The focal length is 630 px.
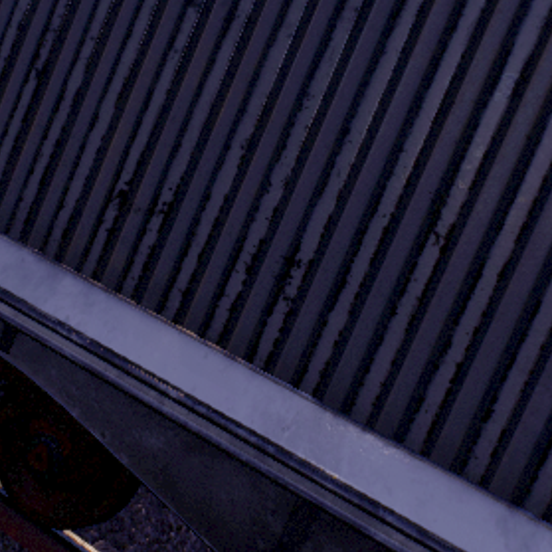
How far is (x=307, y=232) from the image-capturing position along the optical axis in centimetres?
330

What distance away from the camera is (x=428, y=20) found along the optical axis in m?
3.14

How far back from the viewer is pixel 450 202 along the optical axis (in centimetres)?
313

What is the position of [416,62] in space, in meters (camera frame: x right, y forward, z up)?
(0.69, 3.16, 1.09)

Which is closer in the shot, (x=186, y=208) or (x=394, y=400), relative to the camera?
(x=394, y=400)

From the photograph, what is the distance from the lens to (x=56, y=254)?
3654 millimetres

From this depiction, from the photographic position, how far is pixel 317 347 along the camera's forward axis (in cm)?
331

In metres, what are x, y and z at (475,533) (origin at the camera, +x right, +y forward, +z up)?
(0.86, 3.05, -1.11)

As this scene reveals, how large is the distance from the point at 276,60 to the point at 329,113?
0.41 m

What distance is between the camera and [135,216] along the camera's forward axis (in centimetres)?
356

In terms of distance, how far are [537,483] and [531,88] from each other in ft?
5.95

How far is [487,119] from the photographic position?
3.07 metres

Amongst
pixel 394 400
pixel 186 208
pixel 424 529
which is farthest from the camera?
pixel 186 208

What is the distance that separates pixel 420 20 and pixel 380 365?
1.72m

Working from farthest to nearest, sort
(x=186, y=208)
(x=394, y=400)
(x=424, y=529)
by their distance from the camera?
1. (x=186, y=208)
2. (x=394, y=400)
3. (x=424, y=529)

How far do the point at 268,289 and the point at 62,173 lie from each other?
4.72ft

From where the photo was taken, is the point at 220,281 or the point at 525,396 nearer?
the point at 525,396

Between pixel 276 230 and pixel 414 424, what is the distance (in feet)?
3.80

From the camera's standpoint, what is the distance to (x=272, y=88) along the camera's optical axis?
3.31 m

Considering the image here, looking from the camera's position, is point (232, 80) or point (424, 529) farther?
point (232, 80)

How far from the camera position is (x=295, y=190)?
3.33 metres

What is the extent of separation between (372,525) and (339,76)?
2166 mm

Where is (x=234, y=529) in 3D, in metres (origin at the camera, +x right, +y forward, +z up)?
(-0.23, 3.38, -1.26)
